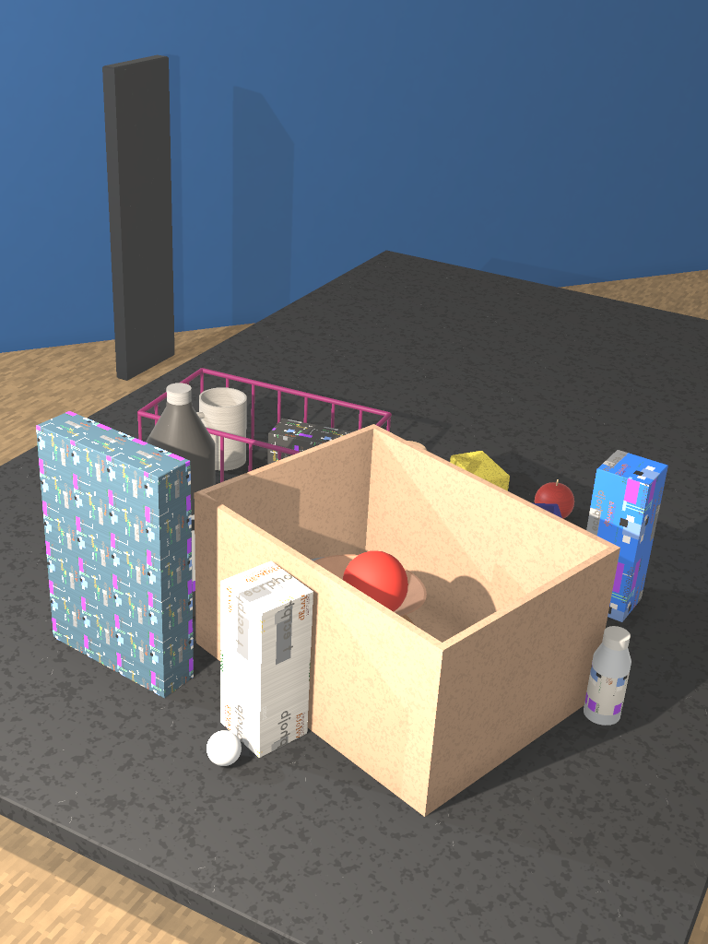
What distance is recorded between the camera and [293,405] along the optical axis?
7.071ft

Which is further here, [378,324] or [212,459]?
[378,324]

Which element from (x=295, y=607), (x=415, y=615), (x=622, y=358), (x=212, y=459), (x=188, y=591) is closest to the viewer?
(x=295, y=607)

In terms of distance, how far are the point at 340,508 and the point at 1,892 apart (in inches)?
38.01

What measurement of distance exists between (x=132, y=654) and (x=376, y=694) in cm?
32.9

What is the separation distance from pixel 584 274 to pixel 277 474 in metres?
3.646

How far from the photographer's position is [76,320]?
4.051 metres

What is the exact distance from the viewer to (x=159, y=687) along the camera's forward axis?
4.657ft

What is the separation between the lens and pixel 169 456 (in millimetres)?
1321

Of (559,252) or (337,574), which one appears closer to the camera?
(337,574)

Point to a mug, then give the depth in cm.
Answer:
(226, 418), 188.2 cm

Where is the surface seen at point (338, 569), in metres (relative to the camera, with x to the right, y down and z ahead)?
(-0.019, 0.121, 1.483)

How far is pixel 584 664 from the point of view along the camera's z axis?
4.617 ft

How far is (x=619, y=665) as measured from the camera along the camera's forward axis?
1.382 m

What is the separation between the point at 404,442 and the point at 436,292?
4.003 feet

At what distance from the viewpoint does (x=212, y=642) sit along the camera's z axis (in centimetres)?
149.0

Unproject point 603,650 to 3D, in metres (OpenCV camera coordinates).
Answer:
(0.290, 0.207, 1.388)

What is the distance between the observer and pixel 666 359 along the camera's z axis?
95.93 inches

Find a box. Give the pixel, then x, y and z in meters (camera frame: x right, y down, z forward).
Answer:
(118, 549), at (-0.270, 0.089, 1.367)
